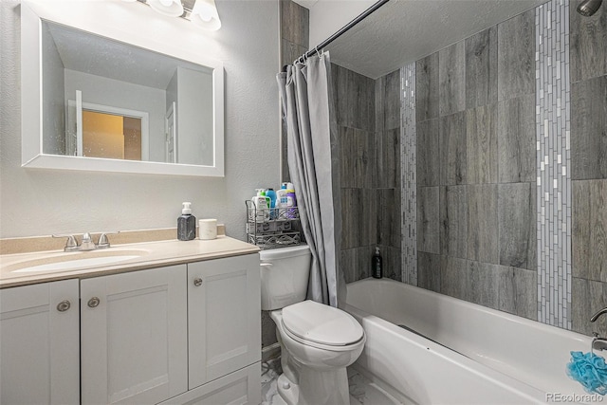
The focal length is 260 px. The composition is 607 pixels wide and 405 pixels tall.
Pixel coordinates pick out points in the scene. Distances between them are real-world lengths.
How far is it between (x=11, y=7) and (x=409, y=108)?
232 cm

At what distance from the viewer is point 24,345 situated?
0.78m

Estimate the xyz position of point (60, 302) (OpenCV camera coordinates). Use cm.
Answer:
(-76, 31, 82)

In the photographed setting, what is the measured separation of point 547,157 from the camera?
1488 mm

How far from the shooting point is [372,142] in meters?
2.36

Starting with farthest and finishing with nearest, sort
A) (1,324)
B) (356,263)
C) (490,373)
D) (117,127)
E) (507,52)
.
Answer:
1. (356,263)
2. (507,52)
3. (117,127)
4. (490,373)
5. (1,324)

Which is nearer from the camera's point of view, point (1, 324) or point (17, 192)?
point (1, 324)

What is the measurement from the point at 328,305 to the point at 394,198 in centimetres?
116

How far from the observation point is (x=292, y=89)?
1.69 metres

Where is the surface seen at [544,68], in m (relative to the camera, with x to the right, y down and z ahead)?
(1.37, -0.76, 1.50)

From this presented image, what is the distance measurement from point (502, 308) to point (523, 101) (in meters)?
1.28

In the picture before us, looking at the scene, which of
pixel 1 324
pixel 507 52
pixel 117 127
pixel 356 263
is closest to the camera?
pixel 1 324

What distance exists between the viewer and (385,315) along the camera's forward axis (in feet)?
7.16

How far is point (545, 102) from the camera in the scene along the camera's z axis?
149 cm

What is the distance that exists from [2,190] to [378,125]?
2.38 m

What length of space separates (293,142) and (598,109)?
62.6 inches

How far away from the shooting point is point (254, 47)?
1729mm

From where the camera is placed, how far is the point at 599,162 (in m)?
1.33

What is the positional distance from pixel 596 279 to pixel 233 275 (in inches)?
71.5

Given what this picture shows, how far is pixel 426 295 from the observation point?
1969mm

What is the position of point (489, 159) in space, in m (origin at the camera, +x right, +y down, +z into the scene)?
(1.21, -0.28, 1.71)

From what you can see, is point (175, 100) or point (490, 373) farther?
point (175, 100)
